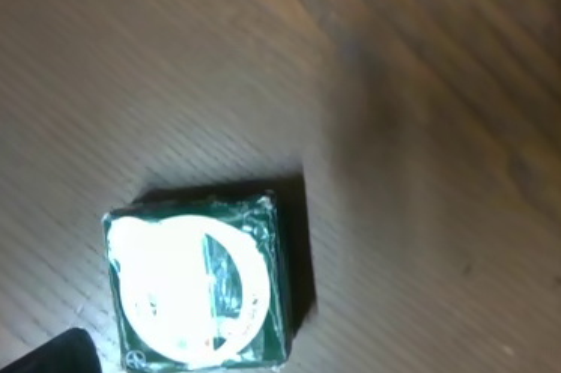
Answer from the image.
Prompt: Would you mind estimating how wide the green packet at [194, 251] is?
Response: 0.06 m.

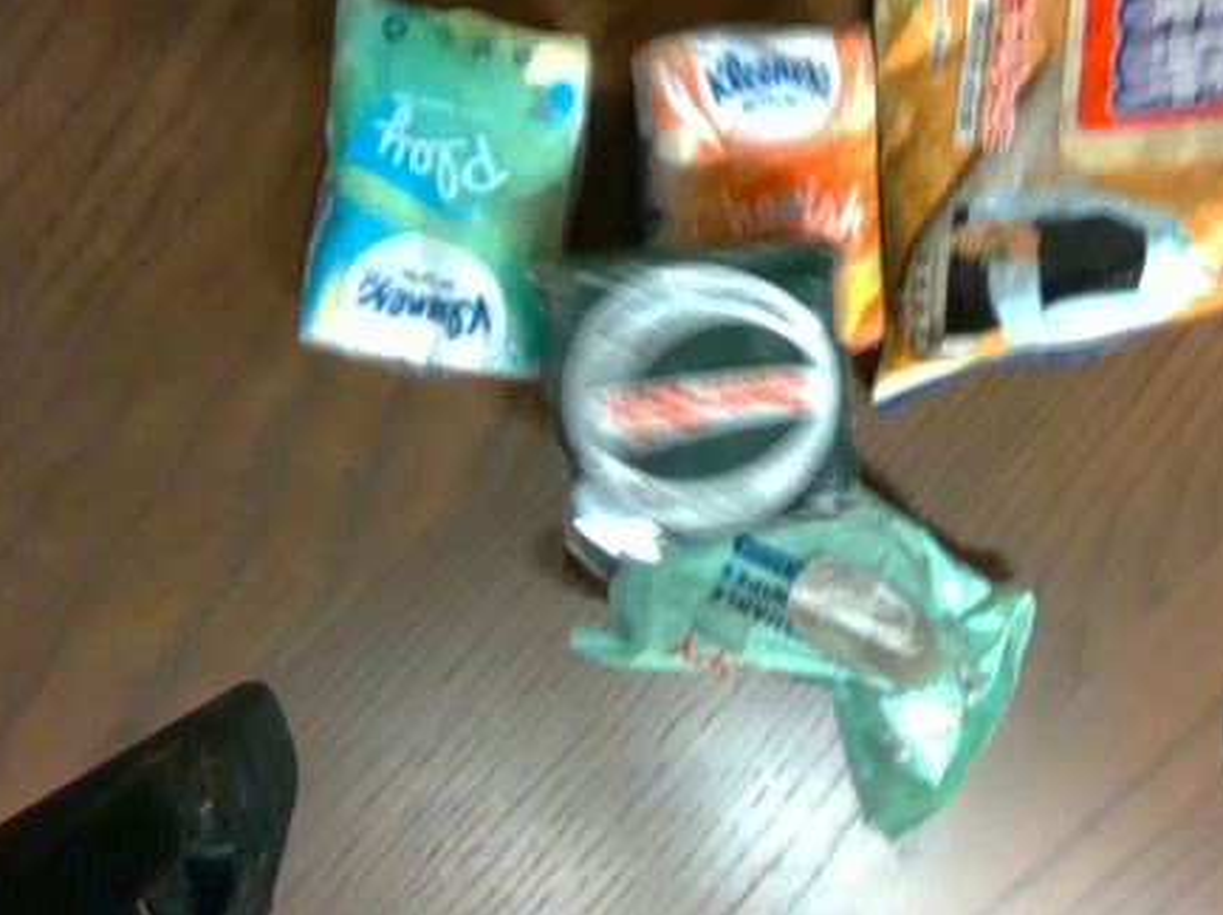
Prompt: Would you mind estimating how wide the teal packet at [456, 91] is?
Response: 0.05 m.

